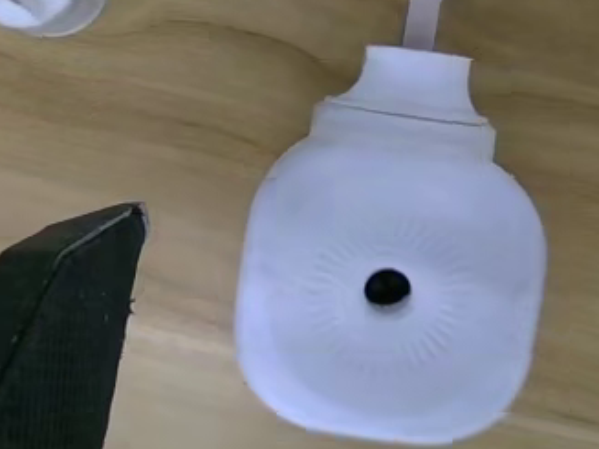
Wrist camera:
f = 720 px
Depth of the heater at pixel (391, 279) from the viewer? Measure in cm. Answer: around 11.9 centimetres
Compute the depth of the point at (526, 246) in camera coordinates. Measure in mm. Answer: around 119 millimetres
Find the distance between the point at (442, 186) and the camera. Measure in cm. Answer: around 11.7 centimetres
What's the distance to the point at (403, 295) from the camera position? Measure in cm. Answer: around 11.9 centimetres
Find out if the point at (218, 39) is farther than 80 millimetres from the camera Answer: yes
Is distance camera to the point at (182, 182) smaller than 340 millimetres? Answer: yes
